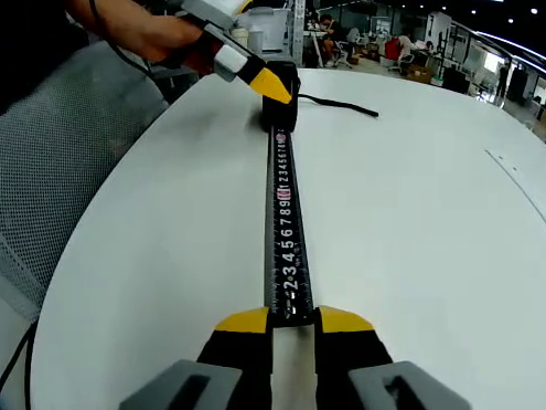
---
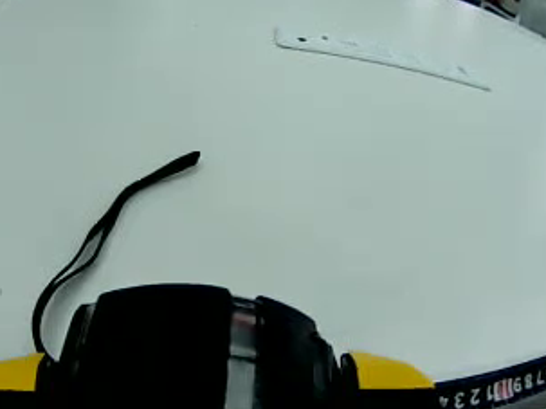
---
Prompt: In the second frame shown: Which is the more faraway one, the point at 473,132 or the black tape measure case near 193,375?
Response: The point at 473,132.

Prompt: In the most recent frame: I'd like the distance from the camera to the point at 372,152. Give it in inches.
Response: 10.9 inches.

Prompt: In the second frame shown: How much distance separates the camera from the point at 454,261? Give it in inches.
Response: 8.6 inches.

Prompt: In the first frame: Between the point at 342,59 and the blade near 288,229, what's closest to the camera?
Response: The blade near 288,229.

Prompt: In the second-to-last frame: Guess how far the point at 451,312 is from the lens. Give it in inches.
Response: 4.3 inches.

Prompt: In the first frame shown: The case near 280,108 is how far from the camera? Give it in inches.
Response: 10.5 inches.

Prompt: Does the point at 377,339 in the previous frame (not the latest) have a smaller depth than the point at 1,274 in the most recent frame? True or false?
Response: True.

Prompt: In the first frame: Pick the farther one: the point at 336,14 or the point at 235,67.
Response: The point at 336,14.

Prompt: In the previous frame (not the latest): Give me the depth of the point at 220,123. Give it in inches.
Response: 12.4 inches.

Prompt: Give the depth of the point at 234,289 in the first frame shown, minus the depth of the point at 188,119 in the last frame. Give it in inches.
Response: -5.0 inches.

